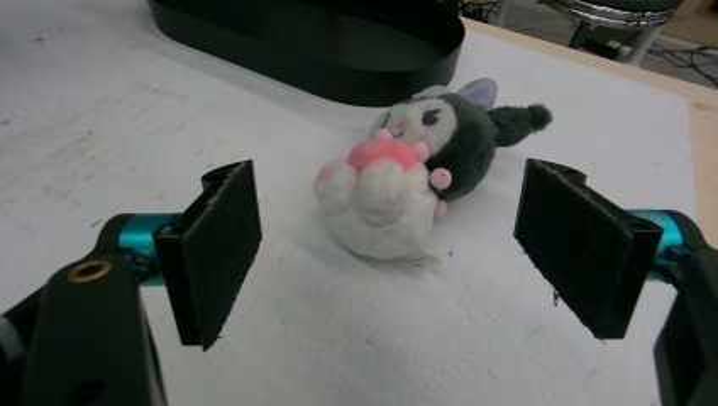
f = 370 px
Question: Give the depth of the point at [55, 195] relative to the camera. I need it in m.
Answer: About 0.200 meters from the camera.

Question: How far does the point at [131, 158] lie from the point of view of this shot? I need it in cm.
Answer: The depth is 22.1 centimeters.

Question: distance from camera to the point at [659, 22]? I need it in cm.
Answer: About 80.1 centimeters.

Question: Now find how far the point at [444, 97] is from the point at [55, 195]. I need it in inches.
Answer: approx 8.5 inches

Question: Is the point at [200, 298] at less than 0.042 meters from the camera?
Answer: Nope

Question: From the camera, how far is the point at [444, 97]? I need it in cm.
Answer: About 18.3 centimeters.

